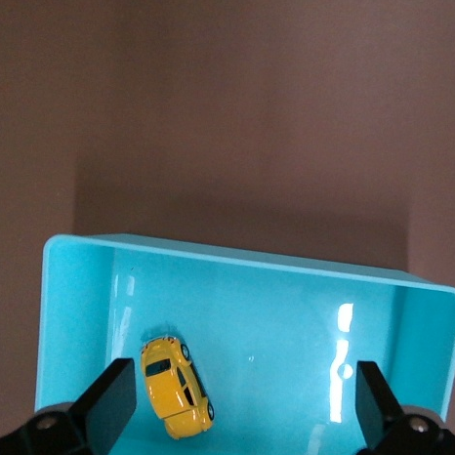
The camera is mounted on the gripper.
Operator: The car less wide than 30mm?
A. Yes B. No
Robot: B
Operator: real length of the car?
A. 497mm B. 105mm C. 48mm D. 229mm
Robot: B
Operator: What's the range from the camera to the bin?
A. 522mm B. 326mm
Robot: B
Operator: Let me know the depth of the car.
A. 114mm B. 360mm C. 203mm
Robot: B
